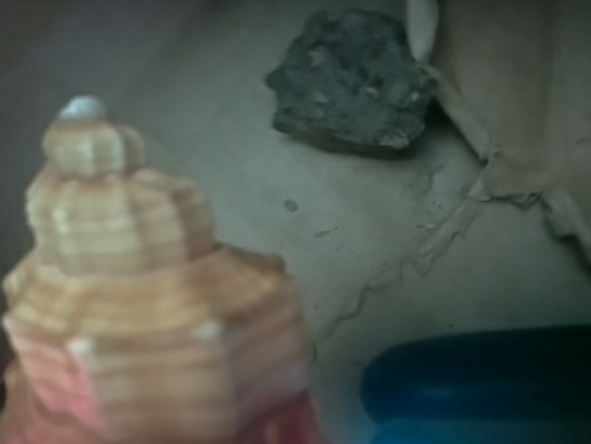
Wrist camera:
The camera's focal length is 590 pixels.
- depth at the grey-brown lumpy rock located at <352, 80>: 13.2 centimeters
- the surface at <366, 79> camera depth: 13.3 centimeters
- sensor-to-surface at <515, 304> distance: 15.3 centimeters
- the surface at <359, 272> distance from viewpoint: 15.4 centimeters
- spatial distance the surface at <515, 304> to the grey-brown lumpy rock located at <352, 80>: 6.8 centimeters
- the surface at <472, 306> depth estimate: 15.3 centimeters
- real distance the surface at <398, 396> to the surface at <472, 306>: 2.9 centimeters
